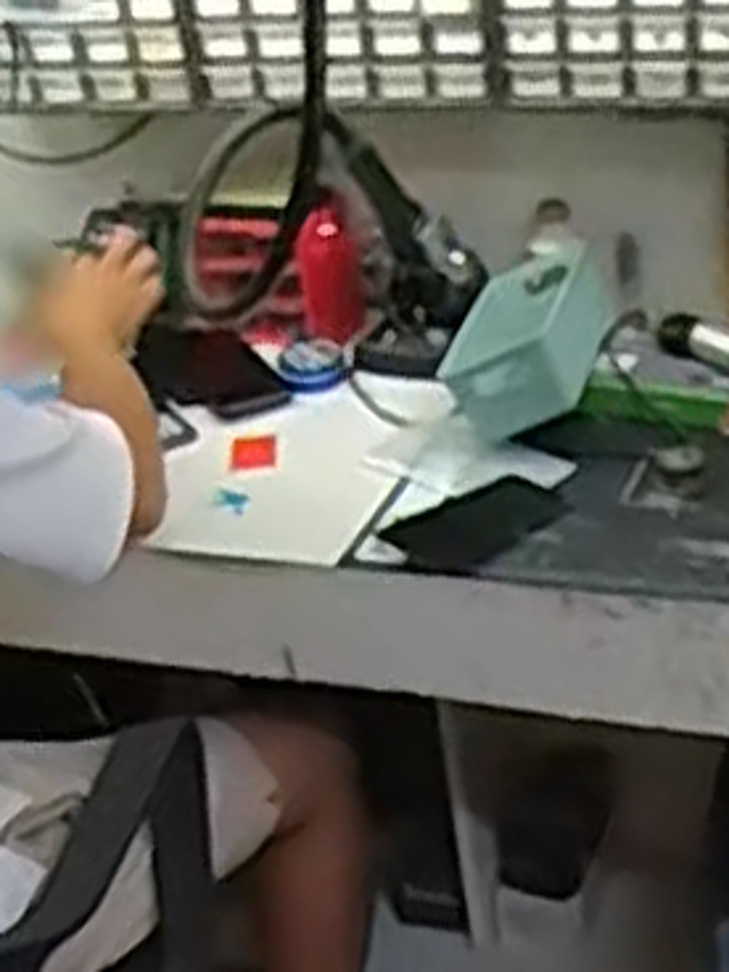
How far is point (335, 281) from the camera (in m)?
1.629
